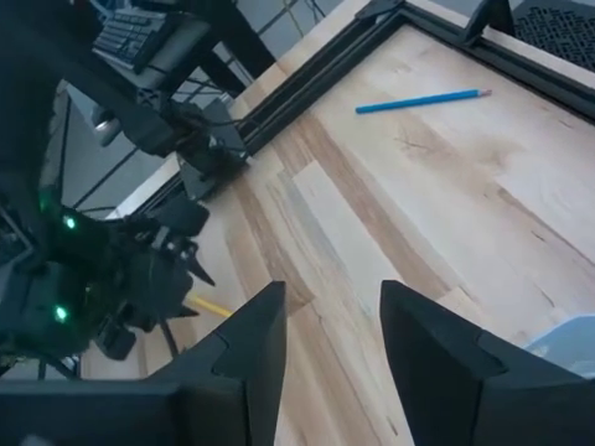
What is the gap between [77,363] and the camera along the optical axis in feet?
2.127

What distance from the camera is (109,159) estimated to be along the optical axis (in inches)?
126.48

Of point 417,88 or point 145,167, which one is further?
point 145,167

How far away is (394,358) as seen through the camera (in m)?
0.094

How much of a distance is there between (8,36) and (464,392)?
0.458 m

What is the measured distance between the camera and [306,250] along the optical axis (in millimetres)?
493

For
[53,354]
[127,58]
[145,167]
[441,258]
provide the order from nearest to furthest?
[53,354]
[441,258]
[127,58]
[145,167]

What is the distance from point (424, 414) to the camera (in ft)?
0.257

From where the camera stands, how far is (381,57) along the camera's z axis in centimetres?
59.0

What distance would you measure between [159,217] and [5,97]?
6.97 inches

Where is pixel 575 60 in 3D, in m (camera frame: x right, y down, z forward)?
(0.501, -0.293, 0.721)

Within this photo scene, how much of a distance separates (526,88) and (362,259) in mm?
254

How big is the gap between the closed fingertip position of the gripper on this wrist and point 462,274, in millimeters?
304

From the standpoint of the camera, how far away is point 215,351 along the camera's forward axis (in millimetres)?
67

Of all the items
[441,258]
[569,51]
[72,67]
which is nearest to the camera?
[441,258]

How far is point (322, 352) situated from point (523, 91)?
0.351 m

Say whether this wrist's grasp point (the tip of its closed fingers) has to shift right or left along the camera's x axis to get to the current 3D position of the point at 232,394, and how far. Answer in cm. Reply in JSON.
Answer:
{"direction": "left", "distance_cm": 1.8}

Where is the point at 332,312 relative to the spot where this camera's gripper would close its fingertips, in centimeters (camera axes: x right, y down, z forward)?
(2.8, 7.7, 32.3)

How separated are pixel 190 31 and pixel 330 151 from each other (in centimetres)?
56.8

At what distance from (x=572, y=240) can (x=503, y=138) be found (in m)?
0.132

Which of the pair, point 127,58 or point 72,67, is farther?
point 127,58

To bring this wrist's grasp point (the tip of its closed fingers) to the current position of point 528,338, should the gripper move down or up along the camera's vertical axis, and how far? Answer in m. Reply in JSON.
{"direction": "down", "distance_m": 0.074}

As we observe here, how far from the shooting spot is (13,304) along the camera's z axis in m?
0.298

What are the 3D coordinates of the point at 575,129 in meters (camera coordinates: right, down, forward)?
(0.264, -0.089, 0.381)

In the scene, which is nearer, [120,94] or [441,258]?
[441,258]

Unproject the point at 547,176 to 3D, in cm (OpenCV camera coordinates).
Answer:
(23.3, -4.3, 37.4)

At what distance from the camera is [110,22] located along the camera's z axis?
3.859ft
